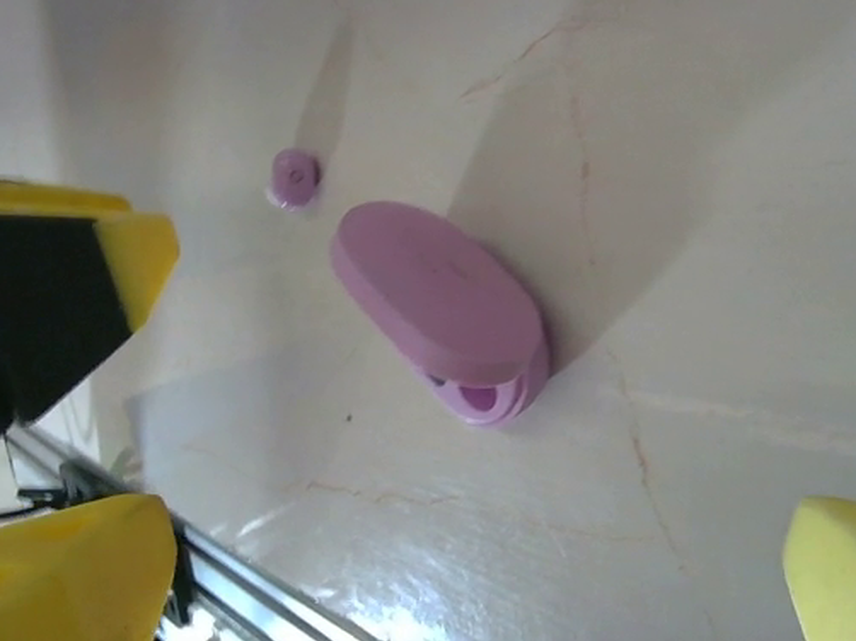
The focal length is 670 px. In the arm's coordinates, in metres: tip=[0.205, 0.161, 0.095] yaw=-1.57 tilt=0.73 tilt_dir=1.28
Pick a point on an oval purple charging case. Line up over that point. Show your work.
Oval purple charging case: at (445, 302)
Where the gripper would land: (718, 361)
Error right in the picture ≈ -0.049 m
Error up in the picture ≈ 0.014 m
Picture right, in the arm's axes = (cos(yaw), sin(yaw)) = (cos(-1.57), sin(-1.57)) = (0.001, -1.000)
Picture up, in the arm's axes = (-sin(yaw), cos(yaw)) = (1.000, 0.001)
Move = error right × picture right + error up × picture up = -0.049 × (0.001, -1.000) + 0.014 × (1.000, 0.001) = (0.014, 0.049) m
Target = tip + move = (0.205, 0.161) + (0.014, 0.049) = (0.219, 0.210) m
Distance to move = √(0.014² + 0.049²) = 0.051 m
Lined up already (within 0.02 m)? 0.051 ≥ 0.02, so no
